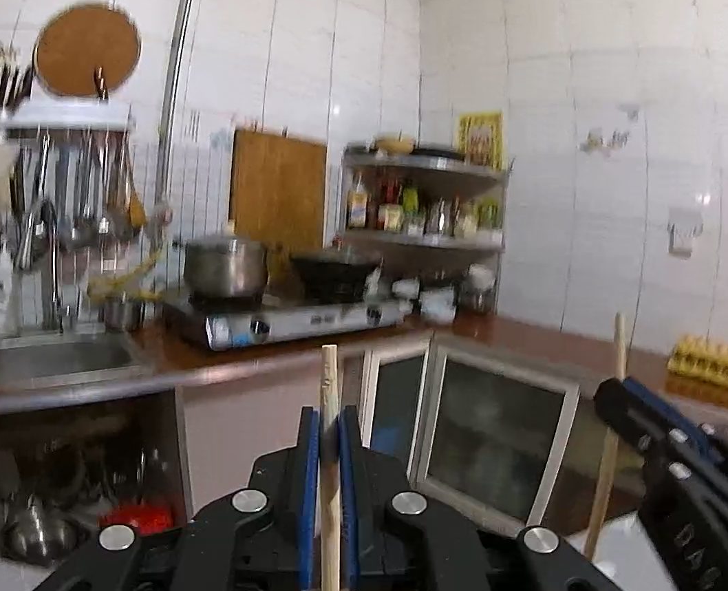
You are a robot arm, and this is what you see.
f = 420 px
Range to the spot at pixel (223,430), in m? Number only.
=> 1.00
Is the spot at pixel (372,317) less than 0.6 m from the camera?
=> No
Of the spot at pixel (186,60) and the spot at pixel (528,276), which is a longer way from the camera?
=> spot at pixel (528,276)
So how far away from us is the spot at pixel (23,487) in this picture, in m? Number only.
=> 0.95
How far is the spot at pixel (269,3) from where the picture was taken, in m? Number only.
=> 1.44
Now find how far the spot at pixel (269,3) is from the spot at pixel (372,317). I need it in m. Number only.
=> 1.36
